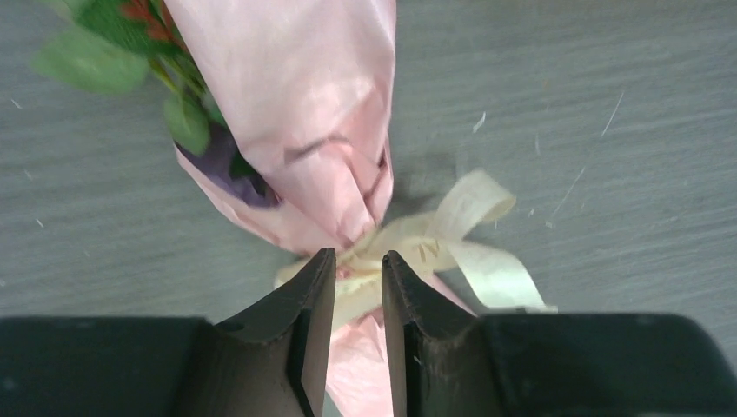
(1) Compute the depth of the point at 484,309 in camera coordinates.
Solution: 0.259 m
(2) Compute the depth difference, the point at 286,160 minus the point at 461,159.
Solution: -0.072 m
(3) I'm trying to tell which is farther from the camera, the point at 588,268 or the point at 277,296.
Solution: the point at 588,268
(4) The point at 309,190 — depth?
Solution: 0.166 m
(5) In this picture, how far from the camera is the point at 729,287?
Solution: 0.296 m
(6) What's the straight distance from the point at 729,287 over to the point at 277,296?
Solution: 0.374 m
